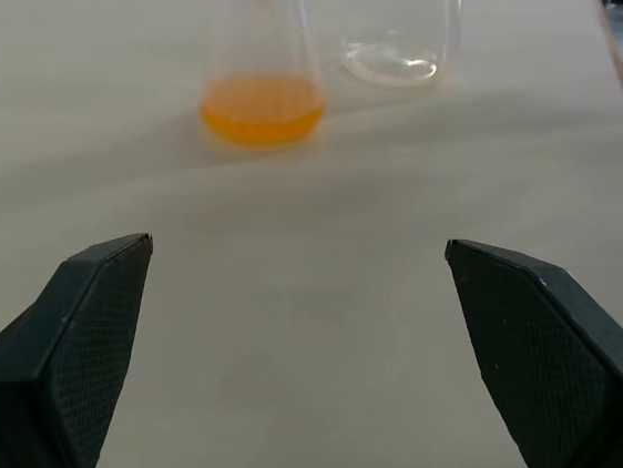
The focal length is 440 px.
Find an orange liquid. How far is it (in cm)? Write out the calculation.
Pixel: (230, 111)
Endpoints: (201, 109), (323, 109)
Size in pixels = 323 − 201 = 122 px
Real size ≈ 7.6 cm
Distance = focal length × real size ÷ size in pixels = 440 × 7.6 ÷ 122 = 27.4 cm
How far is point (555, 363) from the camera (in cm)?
6.4
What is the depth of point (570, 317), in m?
0.063
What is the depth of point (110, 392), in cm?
7.5
